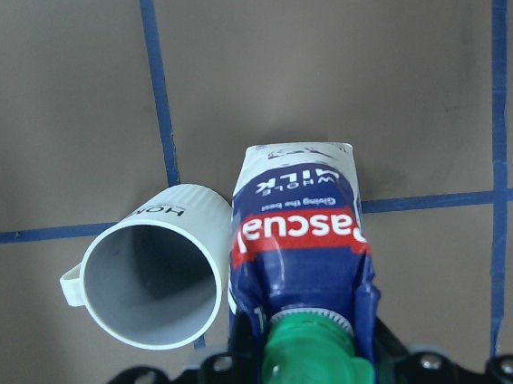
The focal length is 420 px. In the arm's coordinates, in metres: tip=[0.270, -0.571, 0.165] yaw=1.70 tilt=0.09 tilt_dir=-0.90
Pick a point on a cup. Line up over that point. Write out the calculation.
Cup: pixel (149, 279)
Spot straight below the gripper: (305, 213)
Gap right in the picture ≈ -0.115 m
Gap up in the picture ≈ -0.040 m
Picture right, in the arm's axes = (cos(yaw), sin(yaw)) = (cos(1.70), sin(1.70)) = (-0.129, 0.992)
Picture up, in the arm's axes = (-sin(yaw), cos(yaw)) = (-0.992, -0.129)
Move = gap right × picture right + gap up × picture up = -0.115 × (-0.129, 0.992) + (-0.040) × (-0.992, -0.129) = (0.055, -0.109) m
New position = tip + move = (0.270, -0.571) + (0.055, -0.109) = (0.325, -0.680) m
Length of the move = √(0.055² + (-0.109)²) = 0.122 m
Already lined up (within 0.02 m)? 0.122 ≥ 0.02, so no
